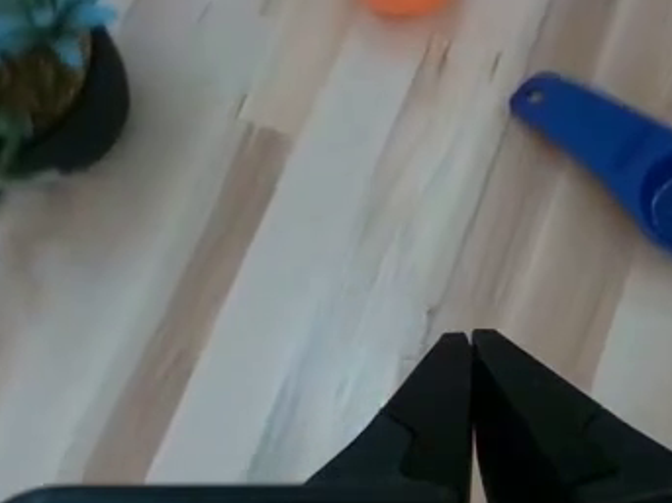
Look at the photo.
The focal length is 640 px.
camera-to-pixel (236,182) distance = 33.9cm
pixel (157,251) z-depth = 33.8cm
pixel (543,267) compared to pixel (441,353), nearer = pixel (441,353)
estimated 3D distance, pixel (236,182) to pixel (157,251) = 5.3cm
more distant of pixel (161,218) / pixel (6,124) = pixel (161,218)
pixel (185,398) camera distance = 31.3cm
